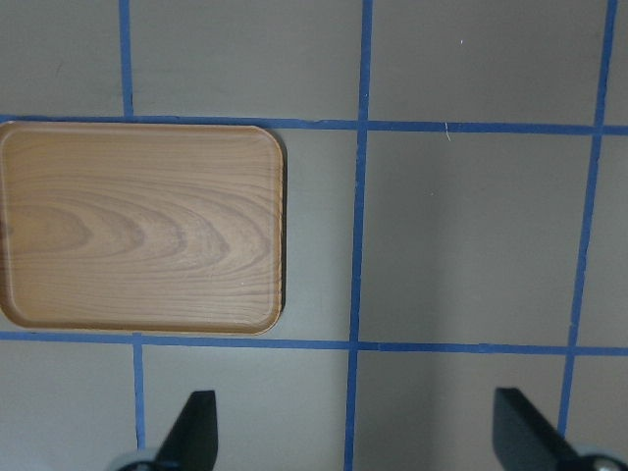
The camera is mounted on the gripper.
**Question:** The wooden tray at (x=142, y=226) and the spot at pixel (x=107, y=264): distance? I need it in centimetres. Use a full sentence.
**Answer:** The wooden tray at (x=142, y=226) and the spot at pixel (x=107, y=264) sit about 5.9 cm from each other.

**Question:** Calculate the distance from the spot at pixel (x=502, y=200) to the spot at pixel (x=276, y=443). I need it in centimetres. Use a full sentence.
**Answer:** Measured point to point, the spot at pixel (x=502, y=200) and the spot at pixel (x=276, y=443) are 37.3 cm apart.

**Question:** Distance of the wooden tray at (x=142, y=226) from the lens? I need it in centimetres. Use a full sentence.
**Answer:** In camera coordinates, the wooden tray at (x=142, y=226) has a depth of 48.7 cm.

**Question:** I want to know how far the spot at pixel (x=502, y=200) is from the camera. I need it in centimetres. Use a full sentence.
**Answer:** The camera is separated from the spot at pixel (x=502, y=200) by 47.9 cm.

